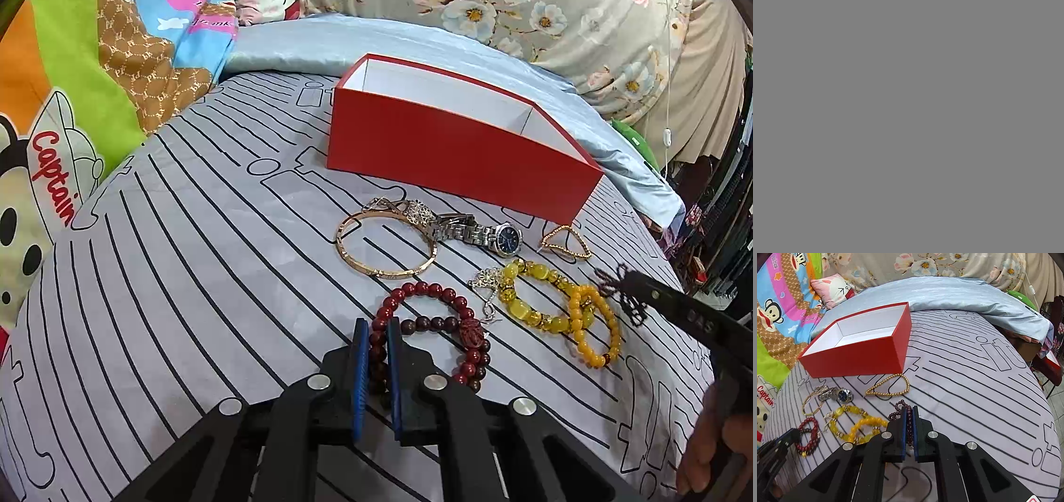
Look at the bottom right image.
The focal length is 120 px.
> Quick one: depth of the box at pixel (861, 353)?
16.6 centimeters
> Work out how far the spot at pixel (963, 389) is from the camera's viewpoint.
15.8 centimeters
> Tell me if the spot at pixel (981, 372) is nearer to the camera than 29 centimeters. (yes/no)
Yes
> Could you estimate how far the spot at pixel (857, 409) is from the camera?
15.9 centimeters
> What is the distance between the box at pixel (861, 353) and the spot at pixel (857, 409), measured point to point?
7.9 centimeters
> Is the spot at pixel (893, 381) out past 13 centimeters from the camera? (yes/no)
Yes
